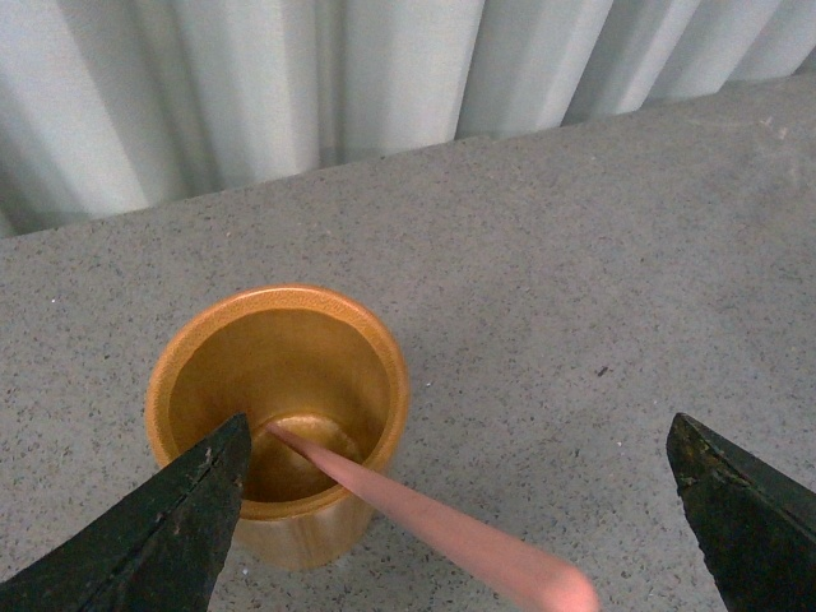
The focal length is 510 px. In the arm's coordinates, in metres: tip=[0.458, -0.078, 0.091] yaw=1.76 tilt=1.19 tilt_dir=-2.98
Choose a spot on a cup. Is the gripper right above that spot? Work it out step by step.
Cup: pixel (293, 356)
Going straight down, the gripper lands at: (397, 591)
Offset right in the image ≈ -0.050 m
Offset up in the image ≈ 0.073 m
Image right, in the arm's axes = (cos(yaw), sin(yaw)) = (cos(1.76), sin(1.76)) = (-0.188, 0.982)
Image up, in the arm's axes = (-sin(yaw), cos(yaw)) = (-0.982, -0.188)
Move = offset right · image right + offset up · image up = -0.050 · (-0.188, 0.982) + 0.073 · (-0.982, -0.188) = (-0.062, -0.063) m
New position = tip + move = (0.458, -0.078) + (-0.062, -0.063) = (0.396, -0.141) m
Distance to move = √((-0.062)² + (-0.063)²) = 0.088 m
Lined up (within 0.02 m)? 0.088 ≥ 0.02, so no
